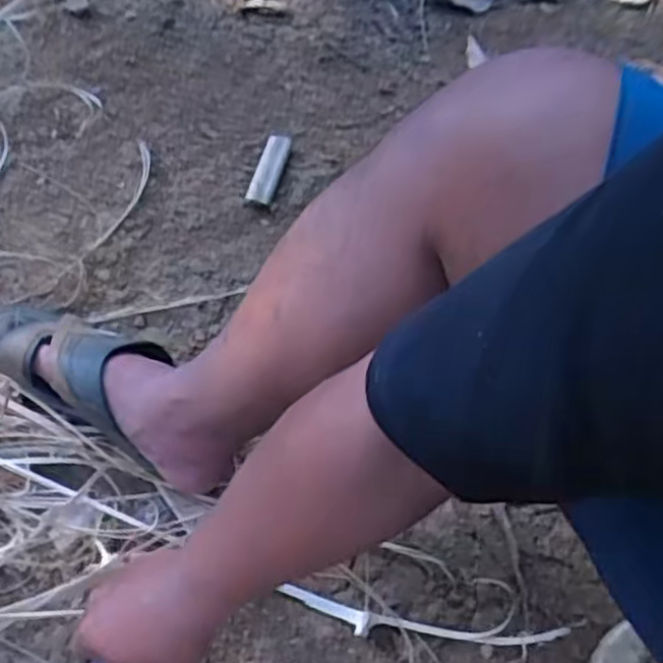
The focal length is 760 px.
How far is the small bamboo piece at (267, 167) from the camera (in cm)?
92.0
